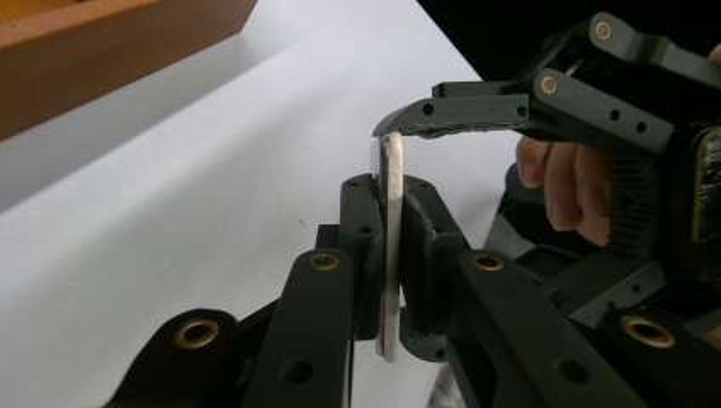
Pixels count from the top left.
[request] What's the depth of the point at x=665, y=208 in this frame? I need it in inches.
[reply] 4.9 inches
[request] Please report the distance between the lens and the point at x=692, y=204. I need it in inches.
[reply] 4.6 inches
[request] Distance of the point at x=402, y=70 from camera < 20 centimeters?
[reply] no
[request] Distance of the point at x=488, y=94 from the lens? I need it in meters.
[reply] 0.109 meters
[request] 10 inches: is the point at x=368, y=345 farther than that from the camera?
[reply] no
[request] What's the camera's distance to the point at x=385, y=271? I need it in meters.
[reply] 0.096 meters
